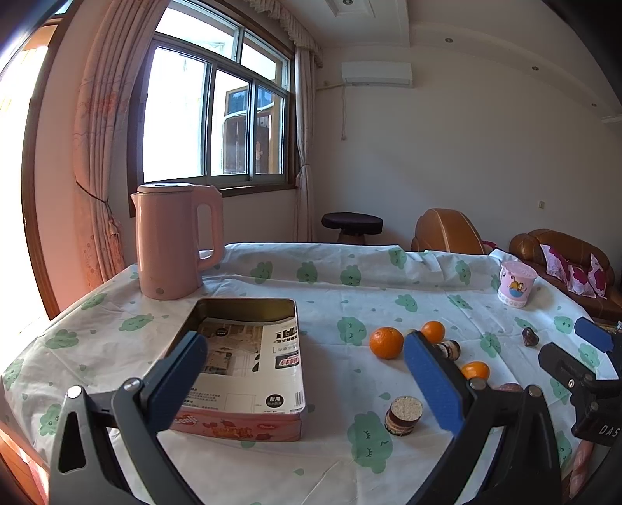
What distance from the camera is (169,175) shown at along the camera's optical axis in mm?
1170

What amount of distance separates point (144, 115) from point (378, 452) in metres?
1.443

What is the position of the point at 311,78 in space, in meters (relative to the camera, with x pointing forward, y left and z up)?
(2.020, -0.080, 2.068)

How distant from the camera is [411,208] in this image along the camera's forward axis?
238.8 centimetres

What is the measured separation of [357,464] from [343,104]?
2941 mm

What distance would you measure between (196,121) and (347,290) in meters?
1.486

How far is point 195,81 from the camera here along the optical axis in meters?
1.094

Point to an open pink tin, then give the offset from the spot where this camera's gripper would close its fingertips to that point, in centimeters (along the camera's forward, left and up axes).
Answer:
[249,365], offset (14.4, 6.9, -9.1)

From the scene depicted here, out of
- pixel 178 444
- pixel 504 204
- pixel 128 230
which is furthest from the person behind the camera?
pixel 504 204

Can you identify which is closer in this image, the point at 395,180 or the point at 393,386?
the point at 393,386

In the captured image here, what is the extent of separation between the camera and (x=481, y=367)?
0.215 meters

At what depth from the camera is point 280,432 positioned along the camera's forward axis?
0.171 meters

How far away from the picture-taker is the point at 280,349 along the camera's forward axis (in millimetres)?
305

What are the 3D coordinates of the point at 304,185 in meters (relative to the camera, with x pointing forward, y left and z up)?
(2.402, 0.001, 0.849)

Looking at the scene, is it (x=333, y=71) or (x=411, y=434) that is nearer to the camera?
(x=411, y=434)

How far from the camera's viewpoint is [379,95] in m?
2.065

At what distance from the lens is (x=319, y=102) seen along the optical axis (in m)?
2.321

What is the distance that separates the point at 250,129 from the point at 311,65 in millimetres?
1275

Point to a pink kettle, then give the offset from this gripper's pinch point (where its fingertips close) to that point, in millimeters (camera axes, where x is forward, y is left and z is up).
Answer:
[175, 241], offset (268, 241, 80)
